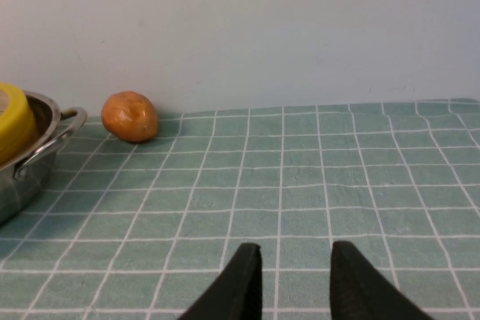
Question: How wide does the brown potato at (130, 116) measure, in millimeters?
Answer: 72 mm

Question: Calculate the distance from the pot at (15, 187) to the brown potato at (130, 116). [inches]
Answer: 6.2 in

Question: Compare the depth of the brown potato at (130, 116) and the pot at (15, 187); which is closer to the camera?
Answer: the pot

